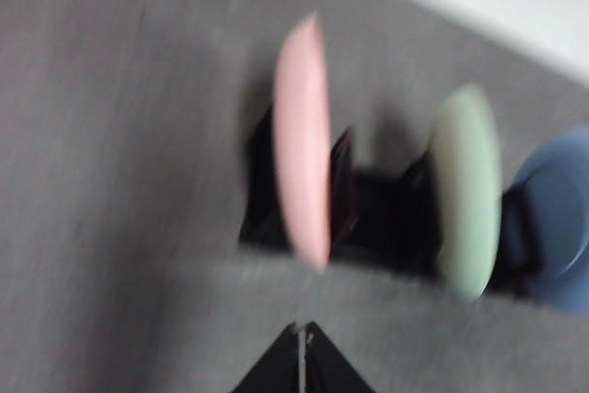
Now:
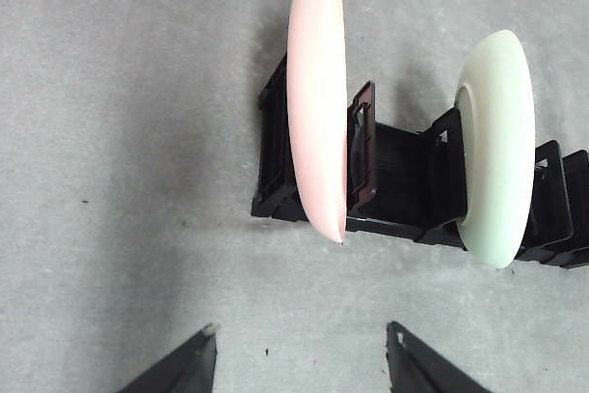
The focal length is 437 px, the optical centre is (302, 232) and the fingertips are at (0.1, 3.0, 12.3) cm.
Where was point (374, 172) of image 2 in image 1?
[355, 205]
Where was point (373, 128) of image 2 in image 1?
[354, 168]
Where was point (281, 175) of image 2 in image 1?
[267, 207]
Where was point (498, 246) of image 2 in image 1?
[471, 275]
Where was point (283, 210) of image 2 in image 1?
[270, 238]
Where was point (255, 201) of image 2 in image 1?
[243, 230]
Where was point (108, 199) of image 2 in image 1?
[102, 227]
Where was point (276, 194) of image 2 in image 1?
[263, 225]
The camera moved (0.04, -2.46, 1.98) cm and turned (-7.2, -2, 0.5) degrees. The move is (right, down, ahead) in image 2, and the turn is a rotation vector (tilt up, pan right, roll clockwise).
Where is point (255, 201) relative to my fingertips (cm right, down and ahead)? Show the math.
In image 1: (243, 230)
Lens distortion: small
Without the rotation = (243, 230) rotated by (7.2, 2, -0.5) degrees = (258, 175)
Disparity in y = 175 - 201 = -26 px
Pixels from centre = 175 - 232 = -57 px
Depth = (focal length * move down - pixels from centre * move ahead) / disparity = (437 * (-2.46) - (-57) * 1.98) / (-26) = (-1075.02 - (-112.86)) / (-26) = -962.16 / (-26) = 37.0 cm
Right of the camera = (x - centre x) * depth / focal length = (255 - 302) * 37.0 / 437 = -4.0 cm
Down from the camera = (y - centre y) * depth / focal length = (201 - 232) * 37.0 / 437 = -2.6 cm
Offset = (right, down, depth) - fingertips = (-4.0, -2.6, 37.0) - (0.1, 3.0, 12.3) = (-4.1, -5.6, 24.7) cm
If I closed now, would that point be between the fingertips? no
